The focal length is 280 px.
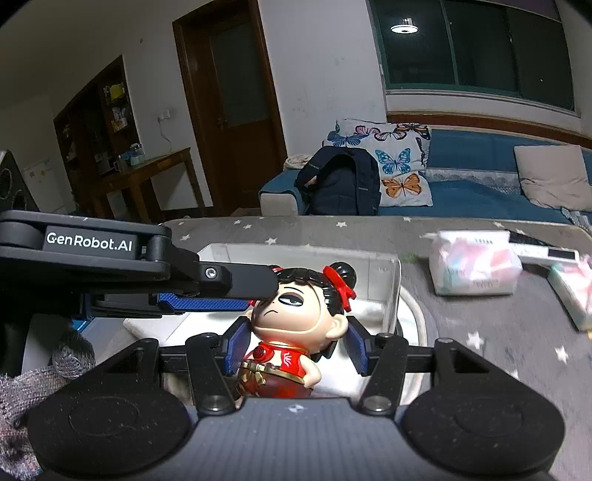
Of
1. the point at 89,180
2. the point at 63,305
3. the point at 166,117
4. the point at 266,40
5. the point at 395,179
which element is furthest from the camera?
the point at 89,180

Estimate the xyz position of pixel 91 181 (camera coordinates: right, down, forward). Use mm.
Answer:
(-3214, -1170, 3325)

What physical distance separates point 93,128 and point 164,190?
205.4 centimetres

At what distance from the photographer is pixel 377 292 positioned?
333 millimetres

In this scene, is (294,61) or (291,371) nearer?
(291,371)

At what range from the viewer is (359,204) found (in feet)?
4.167

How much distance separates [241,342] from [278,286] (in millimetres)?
34

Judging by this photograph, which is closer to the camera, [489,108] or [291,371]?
[291,371]

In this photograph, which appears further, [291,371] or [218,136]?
[218,136]

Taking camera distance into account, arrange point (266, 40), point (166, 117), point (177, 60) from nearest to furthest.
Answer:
point (266, 40), point (177, 60), point (166, 117)

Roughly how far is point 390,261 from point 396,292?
57mm

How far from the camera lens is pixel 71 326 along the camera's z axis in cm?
10.5

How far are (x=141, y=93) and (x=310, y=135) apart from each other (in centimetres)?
190.6

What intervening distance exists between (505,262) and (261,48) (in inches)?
84.13

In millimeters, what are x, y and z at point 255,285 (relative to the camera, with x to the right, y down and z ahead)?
(-20, 14, 133)

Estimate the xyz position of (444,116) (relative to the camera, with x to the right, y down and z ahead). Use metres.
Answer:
(1.138, -1.073, 1.685)

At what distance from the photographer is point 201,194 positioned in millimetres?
2595

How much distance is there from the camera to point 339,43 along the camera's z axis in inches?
58.17

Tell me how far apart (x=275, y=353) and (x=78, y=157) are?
4716mm

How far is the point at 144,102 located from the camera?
86.71 inches

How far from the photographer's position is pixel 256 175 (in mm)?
2503

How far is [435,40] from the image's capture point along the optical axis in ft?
5.369

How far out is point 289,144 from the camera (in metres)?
2.027
